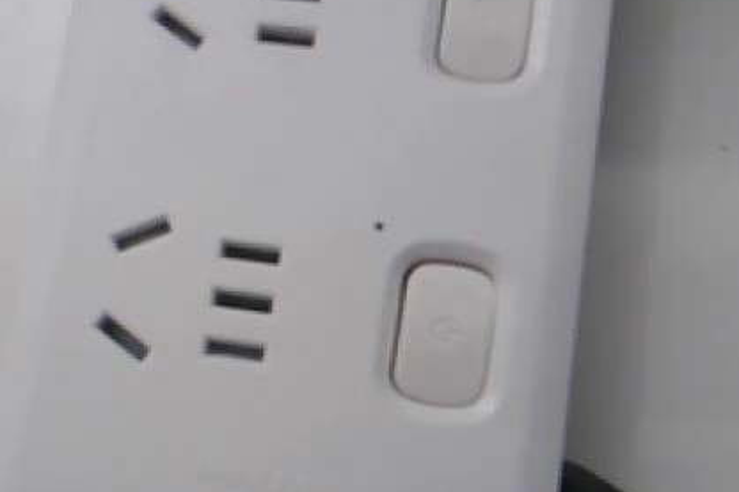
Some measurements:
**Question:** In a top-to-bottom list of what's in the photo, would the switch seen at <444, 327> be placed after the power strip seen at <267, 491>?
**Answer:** no

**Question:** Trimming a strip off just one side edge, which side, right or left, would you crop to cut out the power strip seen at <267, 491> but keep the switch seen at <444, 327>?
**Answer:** left

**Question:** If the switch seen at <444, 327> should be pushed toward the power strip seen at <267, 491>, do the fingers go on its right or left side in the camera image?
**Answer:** right

